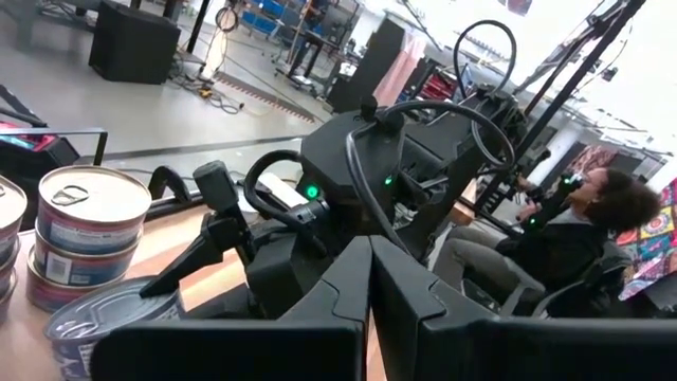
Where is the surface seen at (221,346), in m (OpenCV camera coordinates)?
(-0.012, 0.015, 0.034)

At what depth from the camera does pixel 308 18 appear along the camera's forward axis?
504.8 cm

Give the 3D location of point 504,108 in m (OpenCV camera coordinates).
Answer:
(0.203, -0.105, 0.423)

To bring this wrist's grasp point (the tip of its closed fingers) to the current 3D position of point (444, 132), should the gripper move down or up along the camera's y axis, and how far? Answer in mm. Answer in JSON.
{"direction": "up", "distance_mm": 82}

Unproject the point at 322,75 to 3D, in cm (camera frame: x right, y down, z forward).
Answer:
(-29.1, -185.5, 539.5)

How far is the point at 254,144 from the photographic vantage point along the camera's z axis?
326.7 cm

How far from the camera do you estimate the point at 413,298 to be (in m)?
0.066

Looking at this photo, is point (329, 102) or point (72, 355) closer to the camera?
point (72, 355)

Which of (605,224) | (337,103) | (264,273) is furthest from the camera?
(337,103)

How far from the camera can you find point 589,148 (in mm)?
4330

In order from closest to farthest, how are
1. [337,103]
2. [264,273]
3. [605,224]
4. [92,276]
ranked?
1. [264,273]
2. [92,276]
3. [605,224]
4. [337,103]

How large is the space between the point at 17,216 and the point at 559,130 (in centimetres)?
529.7

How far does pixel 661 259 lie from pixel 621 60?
8.025 feet

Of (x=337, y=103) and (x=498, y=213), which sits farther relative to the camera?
(x=337, y=103)

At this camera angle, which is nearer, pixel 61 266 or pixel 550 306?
pixel 61 266

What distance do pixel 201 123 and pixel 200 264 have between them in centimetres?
313.2

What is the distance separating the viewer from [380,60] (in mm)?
5257

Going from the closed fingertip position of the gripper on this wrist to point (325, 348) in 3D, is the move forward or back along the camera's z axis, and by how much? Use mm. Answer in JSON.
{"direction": "back", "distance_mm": 75}

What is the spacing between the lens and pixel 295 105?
4957mm

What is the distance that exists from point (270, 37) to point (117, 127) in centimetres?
343.7

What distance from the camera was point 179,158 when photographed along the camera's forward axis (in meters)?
2.423

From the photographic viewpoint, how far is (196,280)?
0.495 m

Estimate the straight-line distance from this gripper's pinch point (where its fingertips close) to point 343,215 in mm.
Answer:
163

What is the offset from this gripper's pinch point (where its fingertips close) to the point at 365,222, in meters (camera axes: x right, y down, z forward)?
(0.009, 0.004, 0.160)

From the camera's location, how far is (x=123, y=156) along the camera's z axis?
6.984 feet

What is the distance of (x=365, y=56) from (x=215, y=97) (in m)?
2.548

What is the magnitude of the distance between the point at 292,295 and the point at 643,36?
17.435ft
